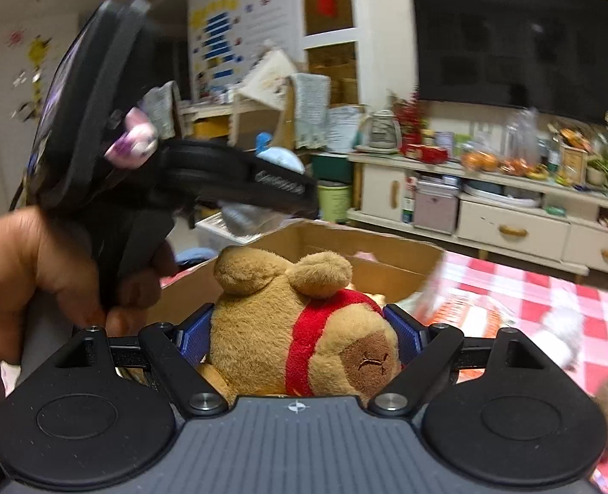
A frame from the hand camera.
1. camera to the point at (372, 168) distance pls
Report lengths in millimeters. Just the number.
1488
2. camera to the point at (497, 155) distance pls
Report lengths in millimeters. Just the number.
1179
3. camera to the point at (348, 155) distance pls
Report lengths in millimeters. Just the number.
1537
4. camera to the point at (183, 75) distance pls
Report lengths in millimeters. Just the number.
2863
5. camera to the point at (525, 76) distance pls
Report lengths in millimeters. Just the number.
1044
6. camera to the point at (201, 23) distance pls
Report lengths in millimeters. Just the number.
2336
